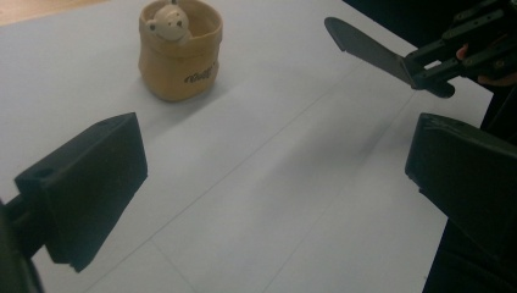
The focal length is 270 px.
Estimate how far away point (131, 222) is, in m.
0.212
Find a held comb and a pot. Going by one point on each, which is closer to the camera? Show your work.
Held comb: at (366, 49), depth ≈ 21.5 cm
Pot: at (179, 51), depth ≈ 23.9 cm
Compare the depths: 21.5 < 23.9
Closer to the camera: held comb
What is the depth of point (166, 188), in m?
0.235
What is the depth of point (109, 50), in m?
0.311
